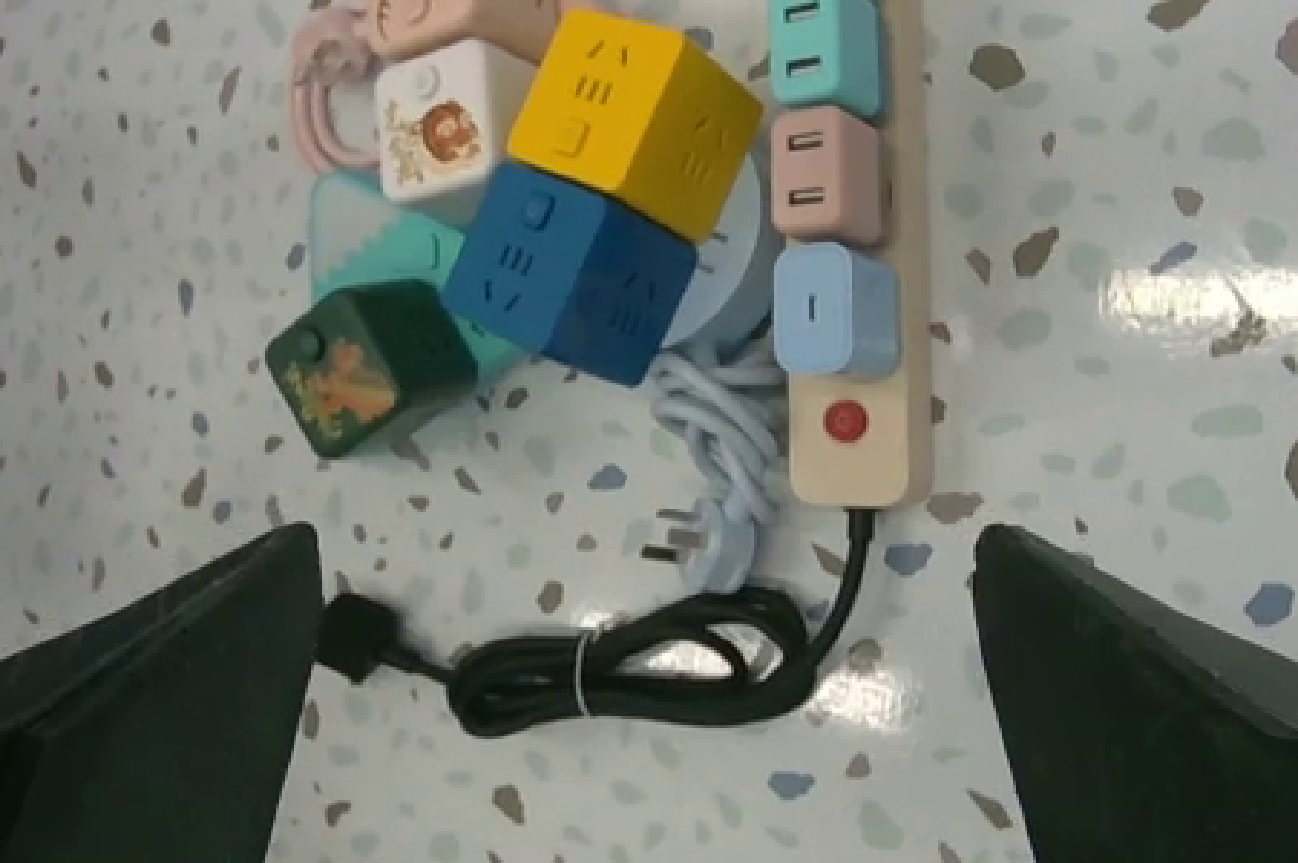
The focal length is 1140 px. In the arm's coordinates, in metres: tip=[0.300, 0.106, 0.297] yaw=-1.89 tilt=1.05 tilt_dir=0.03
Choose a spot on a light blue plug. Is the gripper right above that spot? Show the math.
Light blue plug: at (836, 294)
Going straight down, the gripper lands at: (1073, 519)
Error right in the picture: about -0.058 m
Error up in the picture: about 0.073 m
Picture right, in the arm's axes = (cos(yaw), sin(yaw)) = (cos(-1.89), sin(-1.89)) = (-0.314, -0.949)
Picture up, in the arm's axes = (-sin(yaw), cos(yaw)) = (0.949, -0.314)
Move = error right * picture right + error up * picture up = -0.058 * (-0.314, -0.949) + 0.073 * (0.949, -0.314) = (0.087, 0.032) m
New position = tip + move = (0.300, 0.106) + (0.087, 0.032) = (0.387, 0.138) m
Distance to move = sqrt(0.087^2 + 0.032^2) = 0.093 m
Lined up (within 0.02 m)? 0.093 >= 0.02, so no
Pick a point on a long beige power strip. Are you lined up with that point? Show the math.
Long beige power strip: at (885, 467)
Going straight down, the gripper lands at: (1073, 519)
Error right in the picture: about -0.059 m
Error up in the picture: about 0.018 m
Picture right, in the arm's axes = (cos(yaw), sin(yaw)) = (cos(-1.89), sin(-1.89)) = (-0.314, -0.949)
Picture up, in the arm's axes = (-sin(yaw), cos(yaw)) = (0.949, -0.314)
Move = error right * picture right + error up * picture up = -0.059 * (-0.314, -0.949) + 0.018 * (0.949, -0.314) = (0.036, 0.050) m
New position = tip + move = (0.300, 0.106) + (0.036, 0.050) = (0.336, 0.156) m
Distance to move = sqrt(0.036^2 + 0.050^2) = 0.062 m
Lined up (within 0.02 m)? 0.062 >= 0.02, so no
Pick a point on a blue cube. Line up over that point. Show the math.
Blue cube: at (579, 280)
Going straight down, the gripper lands at: (1073, 519)
Error right in the picture: about -0.139 m
Error up in the picture: about 0.080 m
Picture right, in the arm's axes = (cos(yaw), sin(yaw)) = (cos(-1.89), sin(-1.89)) = (-0.314, -0.949)
Picture up, in the arm's axes = (-sin(yaw), cos(yaw)) = (0.949, -0.314)
Move = error right * picture right + error up * picture up = -0.139 * (-0.314, -0.949) + 0.080 * (0.949, -0.314) = (0.120, 0.107) m
New position = tip + move = (0.300, 0.106) + (0.120, 0.107) = (0.420, 0.213) m
Distance to move = sqrt(0.120^2 + 0.107^2) = 0.161 m
Already lined up (within 0.02 m)? 0.161 >= 0.02, so no
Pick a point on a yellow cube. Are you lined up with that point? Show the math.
Yellow cube: at (637, 119)
Going straight down, the gripper lands at: (1073, 519)
Error right in the picture: about -0.119 m
Error up in the picture: about 0.134 m
Picture right, in the arm's axes = (cos(yaw), sin(yaw)) = (cos(-1.89), sin(-1.89)) = (-0.314, -0.949)
Picture up, in the arm's axes = (-sin(yaw), cos(yaw)) = (0.949, -0.314)
Move = error right * picture right + error up * picture up = -0.119 * (-0.314, -0.949) + 0.134 * (0.949, -0.314) = (0.165, 0.071) m
New position = tip + move = (0.300, 0.106) + (0.165, 0.071) = (0.465, 0.177) m
Distance to move = sqrt(0.165^2 + 0.071^2) = 0.180 m
Lined up (within 0.02 m)? 0.180 >= 0.02, so no
